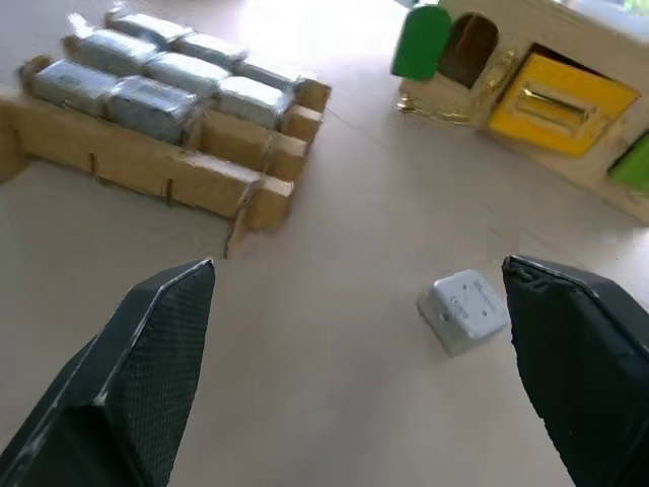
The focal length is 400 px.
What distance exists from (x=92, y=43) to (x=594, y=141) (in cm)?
42.8

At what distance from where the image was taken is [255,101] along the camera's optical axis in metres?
0.264

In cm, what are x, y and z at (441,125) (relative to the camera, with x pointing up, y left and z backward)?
(12.3, -12.5, -40.9)

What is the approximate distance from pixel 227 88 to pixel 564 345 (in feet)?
0.821

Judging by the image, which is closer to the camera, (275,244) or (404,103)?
(275,244)

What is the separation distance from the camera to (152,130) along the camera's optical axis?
0.762ft

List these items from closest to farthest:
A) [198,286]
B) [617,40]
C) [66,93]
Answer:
[198,286] → [66,93] → [617,40]

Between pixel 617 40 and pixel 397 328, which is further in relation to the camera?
pixel 617 40

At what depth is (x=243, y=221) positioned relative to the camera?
0.245 meters

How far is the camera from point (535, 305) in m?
0.082

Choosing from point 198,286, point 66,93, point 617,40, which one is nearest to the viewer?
point 198,286

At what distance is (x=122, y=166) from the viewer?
0.770 ft

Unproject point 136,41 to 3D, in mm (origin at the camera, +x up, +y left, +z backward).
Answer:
(139, 125, -269)

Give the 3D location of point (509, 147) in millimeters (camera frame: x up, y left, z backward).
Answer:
(102, -197, -412)

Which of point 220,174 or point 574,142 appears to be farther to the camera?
point 574,142

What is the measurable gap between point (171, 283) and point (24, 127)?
21.7cm

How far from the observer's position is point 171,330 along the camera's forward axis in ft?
0.241

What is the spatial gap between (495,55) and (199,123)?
0.300 metres

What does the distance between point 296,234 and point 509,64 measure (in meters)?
0.288

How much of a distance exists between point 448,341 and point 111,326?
203mm

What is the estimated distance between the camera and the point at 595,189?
1.317ft

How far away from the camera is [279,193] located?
0.236 meters

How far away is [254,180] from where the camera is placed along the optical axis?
0.229 metres
